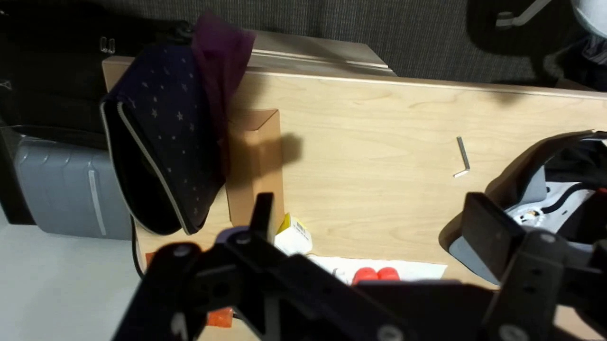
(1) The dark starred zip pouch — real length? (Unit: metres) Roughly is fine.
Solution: It's about 0.17 m long.
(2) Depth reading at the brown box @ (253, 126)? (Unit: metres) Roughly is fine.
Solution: I'd say 0.37 m.
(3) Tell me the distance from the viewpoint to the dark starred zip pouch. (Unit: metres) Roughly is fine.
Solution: Its depth is about 0.30 m.
